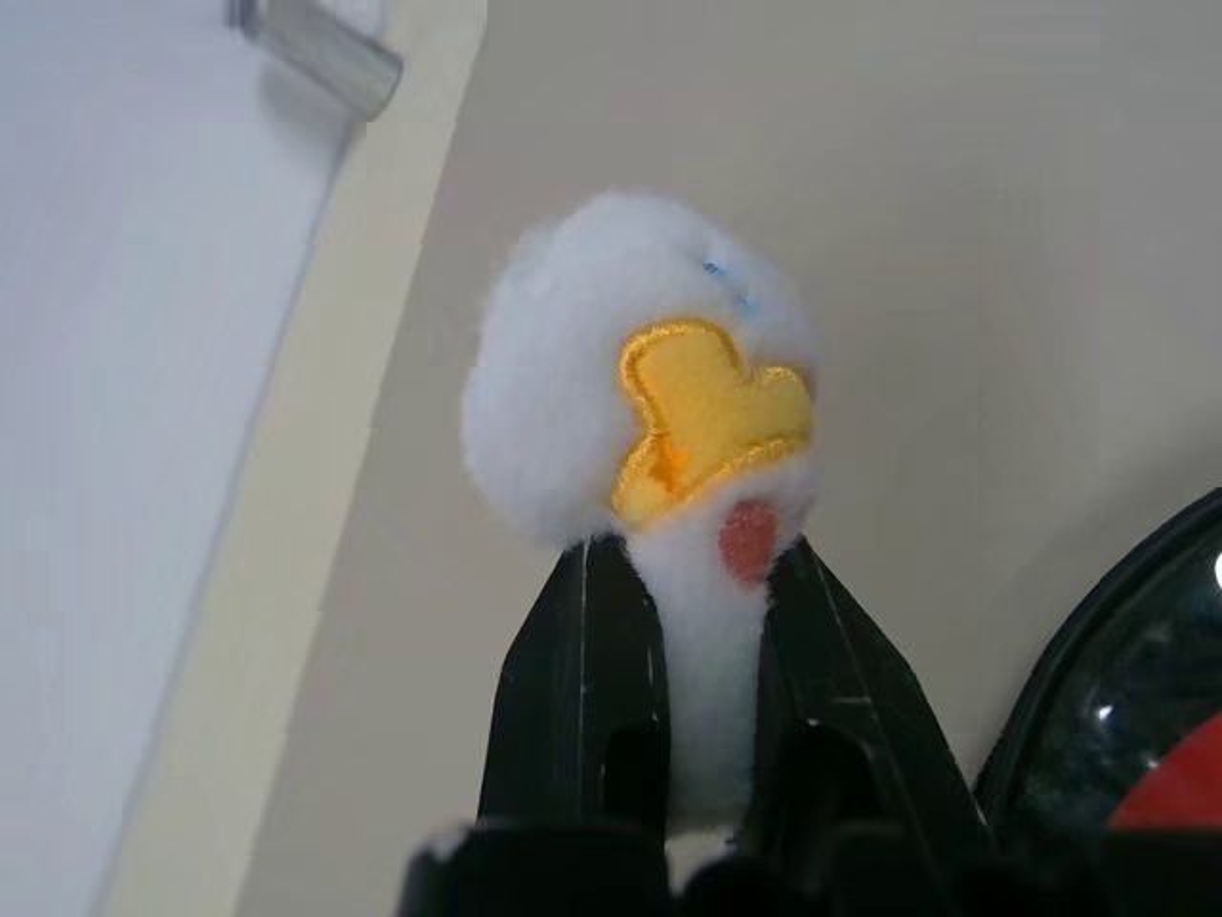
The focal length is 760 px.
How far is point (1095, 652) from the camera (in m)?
0.13
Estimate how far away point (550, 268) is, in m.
0.08
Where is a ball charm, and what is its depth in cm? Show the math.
Location: (642, 371)
Opposite edges: (473, 476), (792, 542)
Size in the image = √((792 − 473)² + (542 − 476)²) = 326 px
Real size ≈ 3.5 cm
Depth = focal length × real size / size in the image = 760 × 3.5 / 326 = 8.2 cm
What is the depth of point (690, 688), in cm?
6.7
